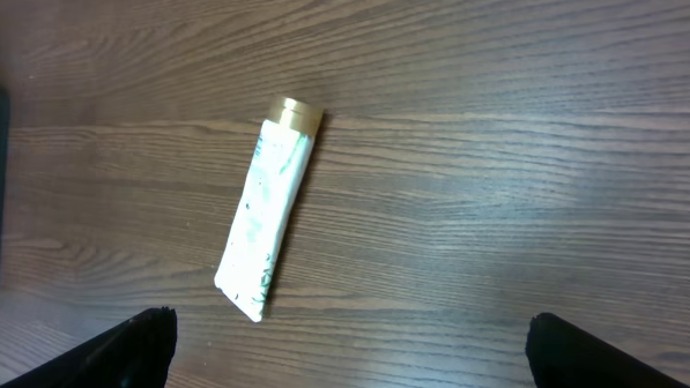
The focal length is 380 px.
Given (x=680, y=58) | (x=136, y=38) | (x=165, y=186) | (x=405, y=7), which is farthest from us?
(x=136, y=38)

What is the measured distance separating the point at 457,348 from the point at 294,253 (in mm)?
171

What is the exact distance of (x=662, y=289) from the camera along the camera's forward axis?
0.822ft

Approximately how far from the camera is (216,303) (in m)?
0.41

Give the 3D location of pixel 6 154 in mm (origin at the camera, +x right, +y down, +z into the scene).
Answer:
(-534, -63, 596)

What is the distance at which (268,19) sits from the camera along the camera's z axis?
0.40 m

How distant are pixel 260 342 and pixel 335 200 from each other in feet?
0.55

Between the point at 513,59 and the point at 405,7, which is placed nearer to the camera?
the point at 513,59

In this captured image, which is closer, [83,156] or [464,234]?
[464,234]

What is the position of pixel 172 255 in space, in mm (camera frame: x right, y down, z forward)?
(-200, 72, 438)

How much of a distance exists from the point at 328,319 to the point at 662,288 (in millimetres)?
260

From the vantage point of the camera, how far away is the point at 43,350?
53.1 cm

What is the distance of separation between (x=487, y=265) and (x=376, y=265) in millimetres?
94

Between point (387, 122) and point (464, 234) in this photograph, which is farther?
point (387, 122)

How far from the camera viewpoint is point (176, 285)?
434mm

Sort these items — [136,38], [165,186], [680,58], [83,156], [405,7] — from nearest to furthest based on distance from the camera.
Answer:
[680,58] < [405,7] < [165,186] < [136,38] < [83,156]

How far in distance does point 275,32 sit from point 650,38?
325mm

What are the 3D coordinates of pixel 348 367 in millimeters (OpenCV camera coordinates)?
(3, 159, 342)

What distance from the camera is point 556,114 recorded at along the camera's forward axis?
0.28 meters

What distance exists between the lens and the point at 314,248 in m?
0.36

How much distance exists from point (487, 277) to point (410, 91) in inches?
6.71

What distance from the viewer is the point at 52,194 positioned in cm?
54.2

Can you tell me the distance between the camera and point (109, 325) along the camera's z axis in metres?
0.48
